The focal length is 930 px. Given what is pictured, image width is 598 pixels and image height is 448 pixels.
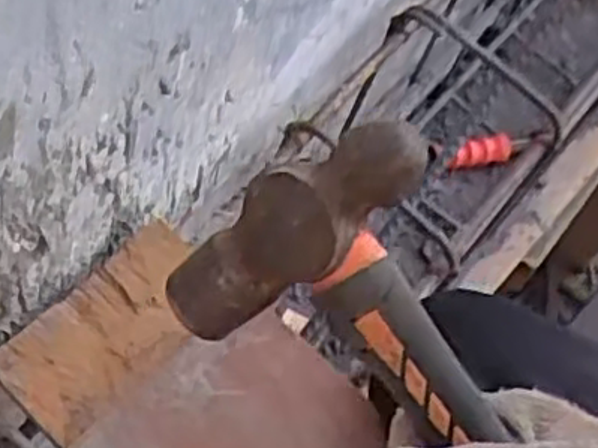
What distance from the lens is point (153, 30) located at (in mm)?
475

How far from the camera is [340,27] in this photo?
70.8cm

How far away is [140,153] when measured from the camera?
54.5 centimetres

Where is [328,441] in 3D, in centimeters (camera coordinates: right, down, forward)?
(1.5, 11.8, 50.9)

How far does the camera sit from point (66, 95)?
1.431 ft

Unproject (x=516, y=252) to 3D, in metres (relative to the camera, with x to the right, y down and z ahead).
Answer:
(0.230, 0.035, 1.094)

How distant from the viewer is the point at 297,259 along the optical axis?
37.0 cm

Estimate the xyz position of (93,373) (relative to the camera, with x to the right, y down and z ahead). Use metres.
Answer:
(-0.117, 0.085, 0.517)

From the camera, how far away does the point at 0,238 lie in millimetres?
457

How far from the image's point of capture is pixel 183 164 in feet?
2.01

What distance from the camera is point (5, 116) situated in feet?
1.32

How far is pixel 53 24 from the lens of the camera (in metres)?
0.40
